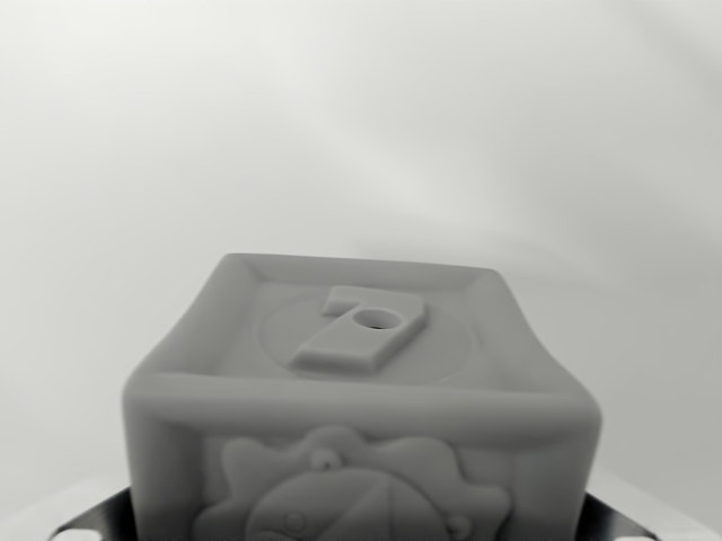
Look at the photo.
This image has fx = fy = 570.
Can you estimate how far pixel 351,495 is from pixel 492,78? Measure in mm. 114
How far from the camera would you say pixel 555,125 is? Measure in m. 0.151
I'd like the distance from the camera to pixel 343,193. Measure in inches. 6.1
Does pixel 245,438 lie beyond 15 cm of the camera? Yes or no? no
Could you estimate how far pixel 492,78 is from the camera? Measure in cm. 14.8
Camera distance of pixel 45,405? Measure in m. 0.172
